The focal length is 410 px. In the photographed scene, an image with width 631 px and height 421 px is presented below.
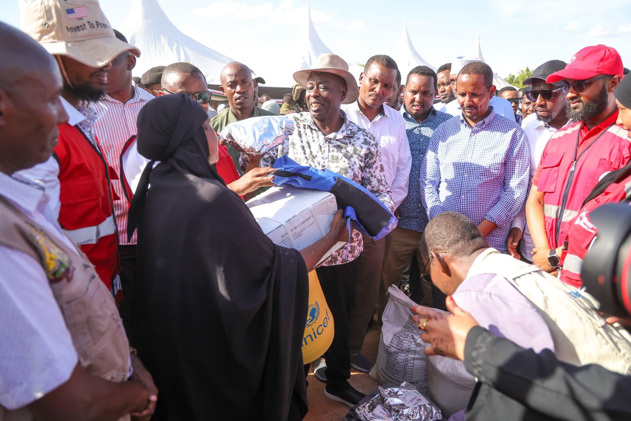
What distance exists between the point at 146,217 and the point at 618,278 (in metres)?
1.69

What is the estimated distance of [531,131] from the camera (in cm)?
386

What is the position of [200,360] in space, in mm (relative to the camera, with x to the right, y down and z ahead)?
(-494, 643, 1774)

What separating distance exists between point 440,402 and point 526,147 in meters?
2.09

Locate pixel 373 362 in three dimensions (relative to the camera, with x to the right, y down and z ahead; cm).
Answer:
(53, 139, 379)

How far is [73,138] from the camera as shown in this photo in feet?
6.38

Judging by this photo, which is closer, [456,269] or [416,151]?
[456,269]

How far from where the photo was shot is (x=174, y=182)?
175cm

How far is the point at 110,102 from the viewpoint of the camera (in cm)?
266

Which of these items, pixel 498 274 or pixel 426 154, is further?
pixel 426 154

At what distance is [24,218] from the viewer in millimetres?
969

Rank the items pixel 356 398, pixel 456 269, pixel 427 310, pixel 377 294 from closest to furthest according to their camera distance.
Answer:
pixel 427 310, pixel 456 269, pixel 356 398, pixel 377 294

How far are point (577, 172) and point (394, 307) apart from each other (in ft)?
5.23

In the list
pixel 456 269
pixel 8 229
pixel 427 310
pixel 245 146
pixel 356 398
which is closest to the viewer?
pixel 8 229

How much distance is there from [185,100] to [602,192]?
225cm

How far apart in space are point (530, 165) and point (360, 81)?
5.61 ft

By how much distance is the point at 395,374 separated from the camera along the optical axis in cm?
311

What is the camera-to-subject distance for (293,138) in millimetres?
3020

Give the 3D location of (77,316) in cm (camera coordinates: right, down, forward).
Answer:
(-60, 27, 104)

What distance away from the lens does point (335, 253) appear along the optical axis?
2.71m

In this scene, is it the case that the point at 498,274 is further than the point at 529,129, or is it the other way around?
the point at 529,129

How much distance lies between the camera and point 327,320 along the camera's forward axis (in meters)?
2.58

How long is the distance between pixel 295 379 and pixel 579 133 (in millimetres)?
2470
